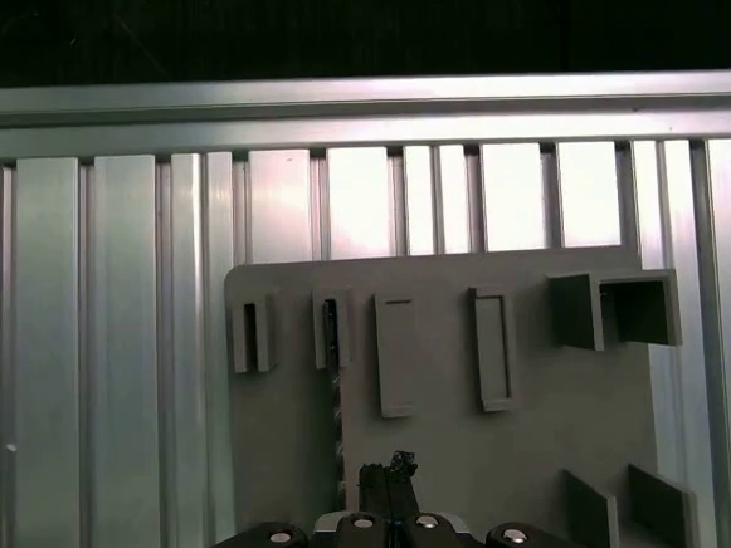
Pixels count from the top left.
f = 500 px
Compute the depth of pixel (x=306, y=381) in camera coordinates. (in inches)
Around 9.5 inches.
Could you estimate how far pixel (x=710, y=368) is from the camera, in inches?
Around 10.1 inches.
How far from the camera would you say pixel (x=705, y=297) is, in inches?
Around 10.2 inches.
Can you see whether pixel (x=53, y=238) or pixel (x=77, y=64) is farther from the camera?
Pixel (x=77, y=64).
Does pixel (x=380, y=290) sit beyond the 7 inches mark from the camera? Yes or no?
Yes.
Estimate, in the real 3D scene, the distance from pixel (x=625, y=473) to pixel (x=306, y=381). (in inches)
Around 6.4 inches.
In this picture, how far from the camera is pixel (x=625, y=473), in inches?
Around 9.6 inches.
